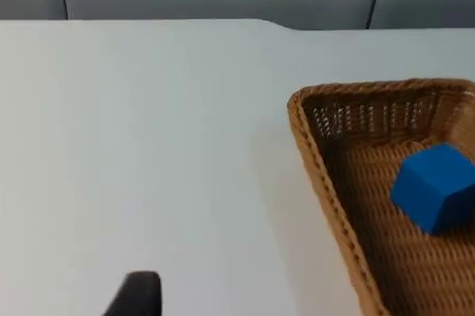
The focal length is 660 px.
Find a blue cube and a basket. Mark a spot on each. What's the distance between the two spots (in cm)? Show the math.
Blue cube: at (437, 189), depth ≈ 53.0 cm
Basket: at (445, 300), depth ≈ 51.3 cm
Difference in the image plane ≈ 8.4 cm
Depth difference = 53.0 - 51.3 = 1.7 cm
Total distance = √(difference in the image plane² + depth difference²) = √(8.4² + 1.7²) = 8.6 cm
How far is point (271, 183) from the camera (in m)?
0.620
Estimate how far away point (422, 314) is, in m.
0.503
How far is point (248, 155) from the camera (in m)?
0.649
